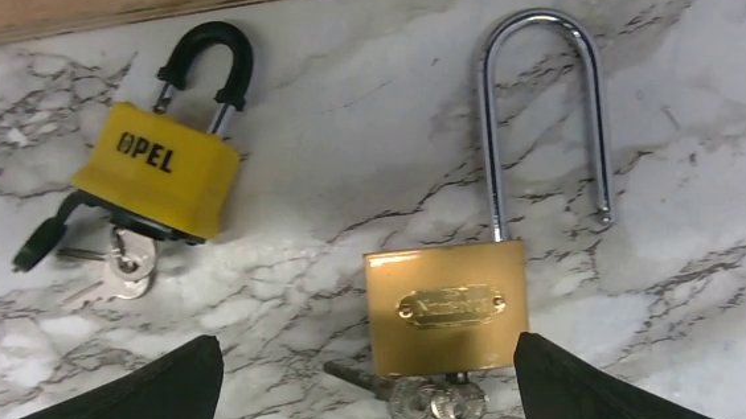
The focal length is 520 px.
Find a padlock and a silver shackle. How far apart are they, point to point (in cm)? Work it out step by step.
Padlock: pixel (163, 175), depth ~ 17.3 cm
Silver shackle: pixel (557, 20), depth ~ 18.6 cm
Difference across the image ~ 14.9 cm
Depth difference = 18.6 - 17.3 = 1.3 cm
Distance = sqrt(difference across the image**2 + depth difference**2) = sqrt(14.9**2 + 1.3**2) = 15.0 cm
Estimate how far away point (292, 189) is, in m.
0.199
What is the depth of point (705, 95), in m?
0.187
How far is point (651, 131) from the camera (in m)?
0.189
